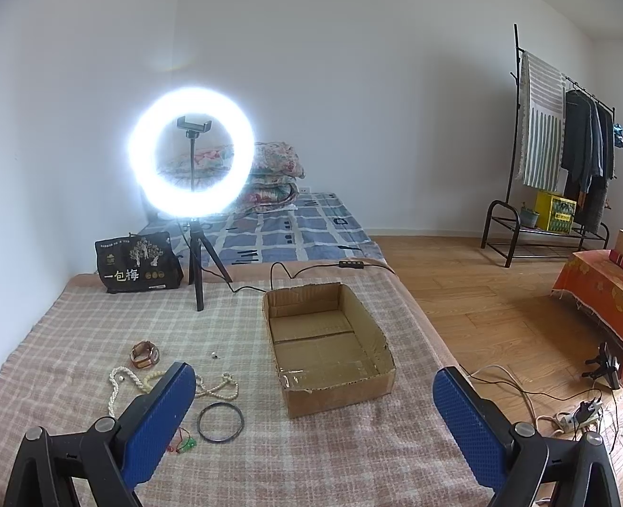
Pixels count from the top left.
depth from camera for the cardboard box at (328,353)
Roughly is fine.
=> roughly 0.5 m
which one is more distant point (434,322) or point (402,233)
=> point (402,233)
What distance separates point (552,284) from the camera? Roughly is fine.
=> roughly 1.4 m
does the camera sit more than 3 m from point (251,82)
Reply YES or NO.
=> NO
